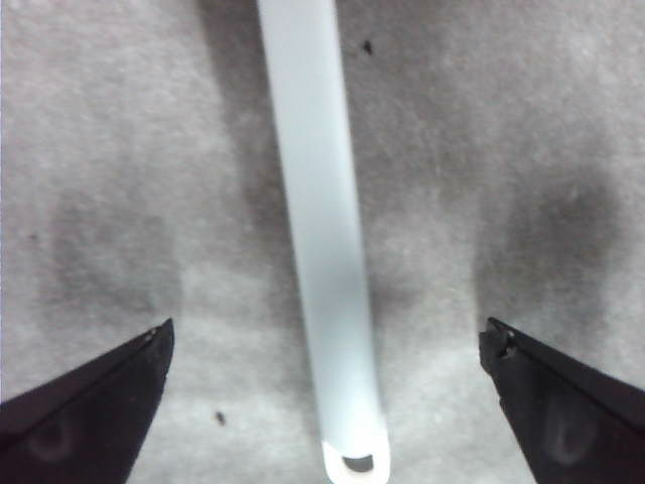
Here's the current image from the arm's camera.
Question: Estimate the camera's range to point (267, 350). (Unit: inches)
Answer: 5.5 in

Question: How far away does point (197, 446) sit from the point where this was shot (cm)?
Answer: 14.1 cm

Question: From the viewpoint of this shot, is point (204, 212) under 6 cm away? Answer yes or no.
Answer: No

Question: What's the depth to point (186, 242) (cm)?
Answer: 14.0 cm

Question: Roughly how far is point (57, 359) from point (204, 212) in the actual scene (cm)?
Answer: 6.3 cm

